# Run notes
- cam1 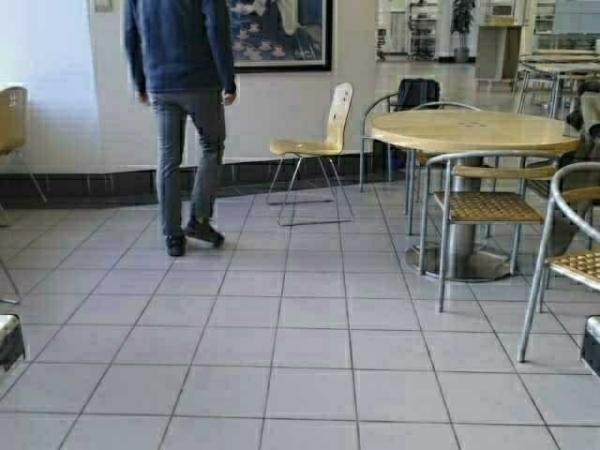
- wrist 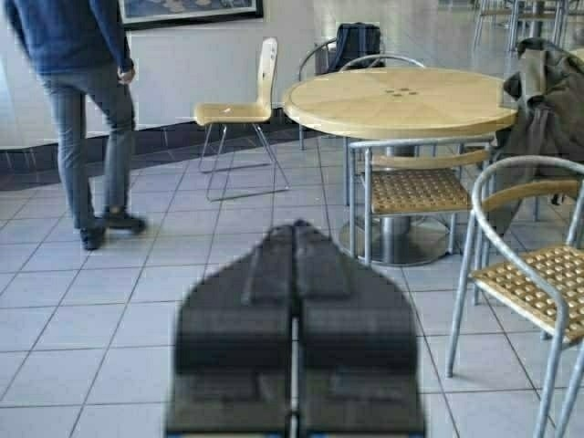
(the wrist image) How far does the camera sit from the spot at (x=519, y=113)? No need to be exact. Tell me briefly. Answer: About 196 cm.
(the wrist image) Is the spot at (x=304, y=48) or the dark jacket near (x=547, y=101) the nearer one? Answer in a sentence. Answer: The dark jacket near (x=547, y=101) is nearer.
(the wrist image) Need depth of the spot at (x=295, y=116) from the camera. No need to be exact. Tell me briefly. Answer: 210 cm, roughly.
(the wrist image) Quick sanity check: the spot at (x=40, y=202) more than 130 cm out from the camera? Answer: Yep.
